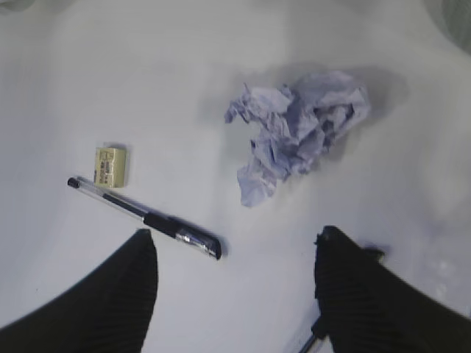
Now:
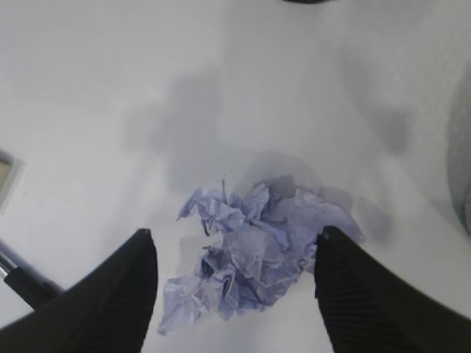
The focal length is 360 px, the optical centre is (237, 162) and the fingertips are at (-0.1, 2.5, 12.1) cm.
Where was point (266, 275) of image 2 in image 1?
[292, 129]
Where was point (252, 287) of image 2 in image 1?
[297, 155]
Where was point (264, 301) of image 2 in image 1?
[307, 159]
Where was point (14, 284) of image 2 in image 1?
[151, 224]
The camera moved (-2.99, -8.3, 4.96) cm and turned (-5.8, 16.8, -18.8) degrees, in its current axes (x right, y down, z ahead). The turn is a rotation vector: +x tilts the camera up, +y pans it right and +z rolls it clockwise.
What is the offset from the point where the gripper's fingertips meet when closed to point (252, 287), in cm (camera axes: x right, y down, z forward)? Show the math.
Same point in image 1: (297, 155)
Lens distortion: small
Corrected for the turn = (297, 155) rotated by (5.8, -16.8, 18.8) degrees = (198, 121)
Shift in y = 121 - 287 = -166 px
Pixels from centre = 121 - 162 = -41 px
Depth = (focal length * move down - pixels from centre * move ahead) / shift = (360 * (-8.3) - (-41) * 4.96) / (-166) = (-2988 - (-203.36)) / (-166) = -2784.64 / (-166) = 16.8 cm
Right of the camera = (x - centre x) * depth / focal length = (252 - 237) * 16.8 / 360 = 0.7 cm
Down from the camera = (y - centre y) * depth / focal length = (287 - 162) * 16.8 / 360 = 5.8 cm
From the fingertips = (right, down, depth) - fingertips = (0.7, 5.8, 16.8) - (-0.1, 2.5, 12.1) = (0.8, 3.3, 4.7) cm
Would the fingertips close on that exact spot? no
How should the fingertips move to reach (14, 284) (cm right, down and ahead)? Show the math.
Same point in image 1: (151, 224)
Lens distortion: small
Corrected for the turn = (151, 224) rotated by (5.8, -16.8, 18.8) degrees = (18, 140)
Shift in y = 140 - 284 = -144 px
Pixels from centre = 140 - 162 = -22 px
Depth = (focal length * move down - pixels from centre * move ahead) / shift = (360 * (-8.3) - (-22) * 4.96) / (-144) = (-2988 - (-109.12)) / (-144) = -2878.88 / (-144) = 20.0 cm
Right of the camera ~ -12.2 cm
Down from the camera ~ 6.7 cm
From the fingertips = (right, down, depth) - fingertips = (-12.2, 6.7, 20.0) - (-0.1, 2.5, 12.1) = (-12.1, 4.2, 7.9) cm
Would the fingertips close on that exact spot? no
